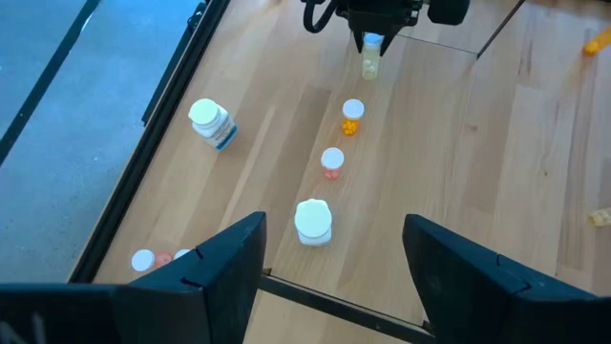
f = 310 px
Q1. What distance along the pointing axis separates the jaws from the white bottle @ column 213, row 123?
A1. ~33.0 cm

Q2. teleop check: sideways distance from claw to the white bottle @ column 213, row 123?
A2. Left 14.3 cm

